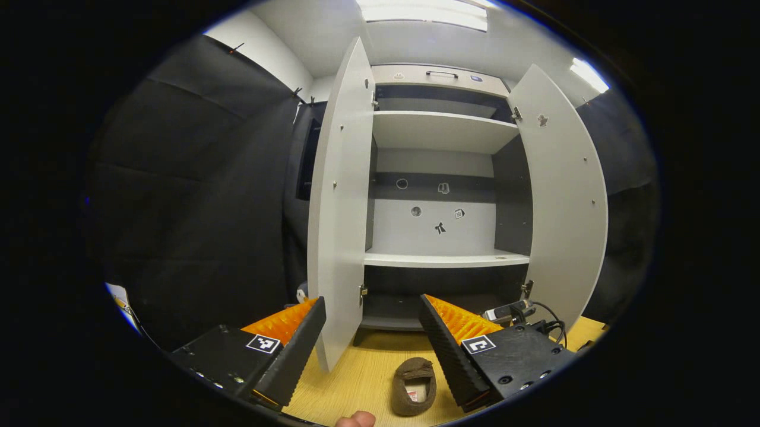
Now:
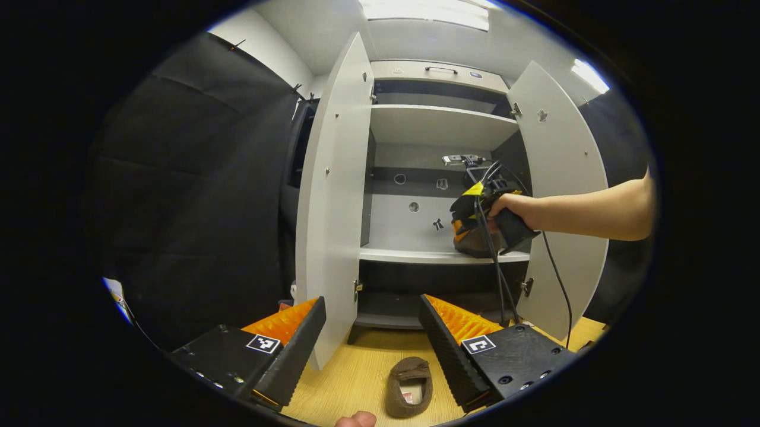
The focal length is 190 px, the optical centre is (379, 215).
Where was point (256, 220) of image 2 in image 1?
[259, 225]
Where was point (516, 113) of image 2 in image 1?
[516, 117]
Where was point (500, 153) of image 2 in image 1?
[500, 157]
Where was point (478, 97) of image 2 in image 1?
[478, 101]
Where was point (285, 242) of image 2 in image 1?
[289, 247]
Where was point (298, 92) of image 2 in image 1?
[299, 96]
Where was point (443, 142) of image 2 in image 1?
[445, 147]
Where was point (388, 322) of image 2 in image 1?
[393, 325]
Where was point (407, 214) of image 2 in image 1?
[409, 218]
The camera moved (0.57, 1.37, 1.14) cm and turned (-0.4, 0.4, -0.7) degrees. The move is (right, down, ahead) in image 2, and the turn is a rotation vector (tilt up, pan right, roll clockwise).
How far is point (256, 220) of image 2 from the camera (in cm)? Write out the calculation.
Same point in image 1: (259, 225)
Lens distortion: too large to triangulate
Depth by eye ≈ 71.5 cm
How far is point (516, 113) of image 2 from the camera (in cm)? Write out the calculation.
Same point in image 1: (516, 117)
Lens distortion: too large to triangulate
Depth by eye ≈ 36.3 cm
